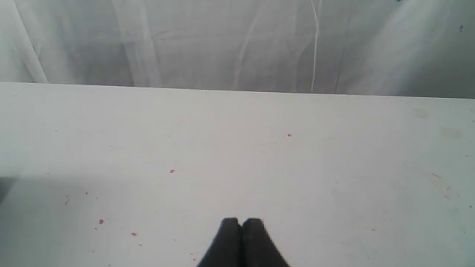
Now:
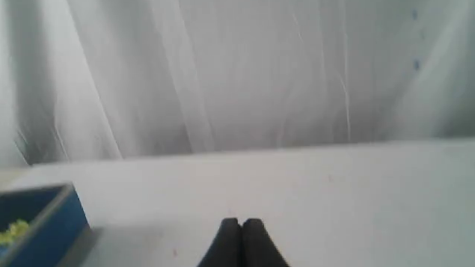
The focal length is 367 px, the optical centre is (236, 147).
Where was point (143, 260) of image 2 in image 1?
[62, 230]
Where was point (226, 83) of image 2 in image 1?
out of view
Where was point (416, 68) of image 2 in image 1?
[398, 1]
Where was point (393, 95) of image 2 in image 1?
[368, 31]
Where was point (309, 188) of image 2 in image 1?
[266, 142]
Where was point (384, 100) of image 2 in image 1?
[357, 36]
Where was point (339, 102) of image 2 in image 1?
[308, 34]
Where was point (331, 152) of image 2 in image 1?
[293, 96]
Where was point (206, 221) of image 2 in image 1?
[145, 179]
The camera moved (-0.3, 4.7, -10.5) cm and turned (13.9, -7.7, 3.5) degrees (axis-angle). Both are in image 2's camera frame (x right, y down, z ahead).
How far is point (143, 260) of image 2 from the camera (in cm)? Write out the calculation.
Match in image 1: (62, 230)
Lens distortion: small
Corrected for the turn = (62, 230) rotated by (-13.9, 7.7, -3.5) degrees = (115, 333)
Disparity in y = 333 - 260 = 73 px
Pixels from centre = 333 - 147 = 186 px
Depth = (focal length × move down - pixels from centre × move ahead) / disparity = (367 × 4.7 - 186 × (-10.5)) / 73 = (1724.9 - (-1953)) / 73 = 3677.9 / 73 = 50.4 cm
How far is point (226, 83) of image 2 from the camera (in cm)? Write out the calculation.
Match in image 1: out of view, so can't triangulate
Depth by eye ≈ 83.1 cm
